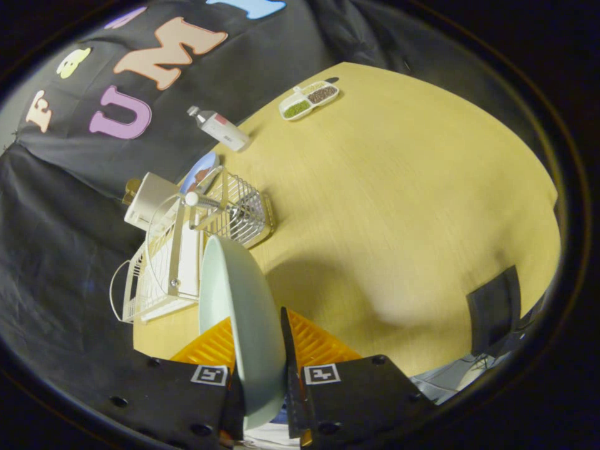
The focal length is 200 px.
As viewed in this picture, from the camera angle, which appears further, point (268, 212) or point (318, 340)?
point (268, 212)

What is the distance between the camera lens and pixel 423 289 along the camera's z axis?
156mm

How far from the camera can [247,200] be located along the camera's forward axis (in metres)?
0.317

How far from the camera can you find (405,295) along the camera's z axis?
164mm

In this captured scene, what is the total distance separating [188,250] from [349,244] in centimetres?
33.8

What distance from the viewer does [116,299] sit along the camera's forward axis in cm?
57.1

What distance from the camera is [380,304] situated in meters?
0.173

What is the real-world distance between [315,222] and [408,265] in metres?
0.130

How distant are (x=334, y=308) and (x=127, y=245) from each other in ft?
3.363

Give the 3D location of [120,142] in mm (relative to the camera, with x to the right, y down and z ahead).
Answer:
(-769, -443, 568)

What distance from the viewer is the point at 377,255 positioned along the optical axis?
19.9 cm

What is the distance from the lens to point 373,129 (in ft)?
0.879

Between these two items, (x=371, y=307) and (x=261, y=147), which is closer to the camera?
(x=371, y=307)

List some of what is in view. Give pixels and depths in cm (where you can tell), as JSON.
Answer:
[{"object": "pale green plate", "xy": [245, 312], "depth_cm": 8.4}, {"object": "white bottle", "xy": [220, 128], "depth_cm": 40.2}, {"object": "wire basket", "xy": [239, 209]}, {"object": "wooden table", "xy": [395, 206], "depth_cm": 21.0}, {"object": "white box-like container", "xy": [148, 199], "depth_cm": 48.1}, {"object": "white wire dish rack", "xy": [164, 269]}]

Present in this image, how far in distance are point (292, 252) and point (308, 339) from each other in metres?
0.168

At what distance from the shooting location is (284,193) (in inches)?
12.50

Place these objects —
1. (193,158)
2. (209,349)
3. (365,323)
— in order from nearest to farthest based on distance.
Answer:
(209,349) < (365,323) < (193,158)

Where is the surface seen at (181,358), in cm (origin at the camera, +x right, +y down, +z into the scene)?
(-5.4, 7.4, 6.5)
